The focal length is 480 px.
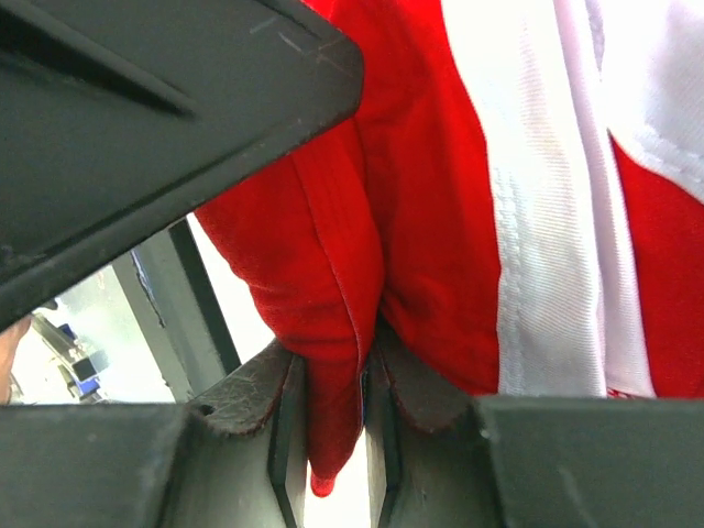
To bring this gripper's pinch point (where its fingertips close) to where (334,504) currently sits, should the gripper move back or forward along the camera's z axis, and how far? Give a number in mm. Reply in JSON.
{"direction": "forward", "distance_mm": 101}

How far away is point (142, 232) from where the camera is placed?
5.5 centimetres

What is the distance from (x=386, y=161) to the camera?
0.337ft

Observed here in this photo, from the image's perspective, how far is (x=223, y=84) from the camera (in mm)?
64

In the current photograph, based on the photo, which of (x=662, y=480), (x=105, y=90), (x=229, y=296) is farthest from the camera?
(x=229, y=296)

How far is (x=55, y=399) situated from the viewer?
92.3 cm

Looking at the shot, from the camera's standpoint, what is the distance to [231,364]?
285 millimetres

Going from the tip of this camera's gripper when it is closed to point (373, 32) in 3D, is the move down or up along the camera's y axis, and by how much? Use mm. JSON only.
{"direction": "up", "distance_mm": 65}

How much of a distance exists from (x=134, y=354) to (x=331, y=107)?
17.42 inches

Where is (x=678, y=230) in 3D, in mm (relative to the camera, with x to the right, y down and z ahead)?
(53, -5, 78)

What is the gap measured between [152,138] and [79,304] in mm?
603

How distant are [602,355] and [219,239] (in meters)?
0.076

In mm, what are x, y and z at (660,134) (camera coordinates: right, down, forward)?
(49, -21, 76)

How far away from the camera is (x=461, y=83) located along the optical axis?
0.088 meters

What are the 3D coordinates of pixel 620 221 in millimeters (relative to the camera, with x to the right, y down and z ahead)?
(45, -7, 81)

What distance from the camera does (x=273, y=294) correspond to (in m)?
0.101

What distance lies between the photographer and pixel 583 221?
0.081m

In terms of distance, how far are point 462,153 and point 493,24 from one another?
23 millimetres

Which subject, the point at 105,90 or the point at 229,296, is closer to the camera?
the point at 105,90

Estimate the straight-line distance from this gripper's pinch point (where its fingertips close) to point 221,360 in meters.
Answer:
0.161

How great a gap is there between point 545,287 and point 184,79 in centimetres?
6.9

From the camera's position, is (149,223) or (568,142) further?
(568,142)

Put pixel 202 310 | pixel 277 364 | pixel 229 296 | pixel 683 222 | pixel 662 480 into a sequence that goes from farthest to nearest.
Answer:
pixel 202 310 → pixel 229 296 → pixel 277 364 → pixel 683 222 → pixel 662 480

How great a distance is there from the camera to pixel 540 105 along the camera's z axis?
0.080m

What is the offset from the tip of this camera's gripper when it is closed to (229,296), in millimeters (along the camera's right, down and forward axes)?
(-55, -2, 82)

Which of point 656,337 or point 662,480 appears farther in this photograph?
point 656,337
